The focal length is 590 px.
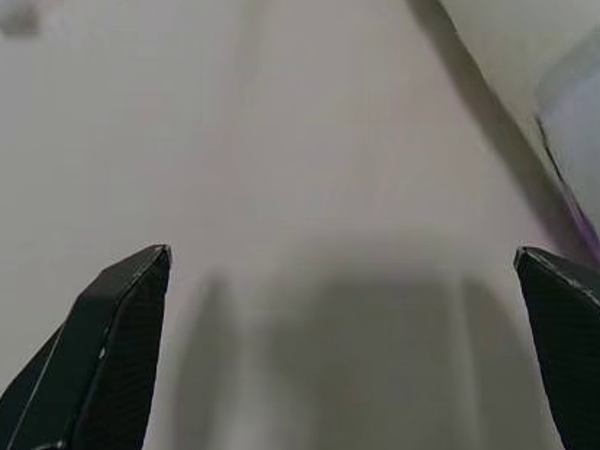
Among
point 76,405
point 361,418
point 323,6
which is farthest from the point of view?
point 323,6

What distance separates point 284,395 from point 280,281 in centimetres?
3.1

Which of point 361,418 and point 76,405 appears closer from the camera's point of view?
point 76,405

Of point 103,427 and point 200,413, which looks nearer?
point 103,427

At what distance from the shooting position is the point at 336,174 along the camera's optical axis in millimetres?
183

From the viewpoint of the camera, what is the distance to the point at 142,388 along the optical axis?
0.306ft

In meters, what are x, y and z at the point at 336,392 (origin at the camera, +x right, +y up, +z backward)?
(0.010, -0.044, -0.160)

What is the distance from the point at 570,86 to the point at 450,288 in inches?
2.46

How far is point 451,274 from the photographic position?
0.169m

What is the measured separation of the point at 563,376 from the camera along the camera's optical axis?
0.095 meters

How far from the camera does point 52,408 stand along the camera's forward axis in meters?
0.071

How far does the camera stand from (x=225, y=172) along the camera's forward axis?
0.603 ft

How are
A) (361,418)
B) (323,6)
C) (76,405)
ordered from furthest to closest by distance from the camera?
(323,6), (361,418), (76,405)

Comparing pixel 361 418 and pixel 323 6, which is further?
pixel 323 6

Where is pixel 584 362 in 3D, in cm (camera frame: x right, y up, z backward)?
(4.2, -2.0, -8.8)

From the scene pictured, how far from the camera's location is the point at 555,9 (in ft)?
0.462

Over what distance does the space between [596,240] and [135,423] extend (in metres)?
0.118

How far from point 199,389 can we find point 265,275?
0.036 m

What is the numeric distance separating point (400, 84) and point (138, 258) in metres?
0.121

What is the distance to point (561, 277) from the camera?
0.320 ft

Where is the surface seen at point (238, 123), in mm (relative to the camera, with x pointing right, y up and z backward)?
(-20, 33, -191)

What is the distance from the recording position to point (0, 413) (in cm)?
7.2

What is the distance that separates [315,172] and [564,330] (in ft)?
0.331
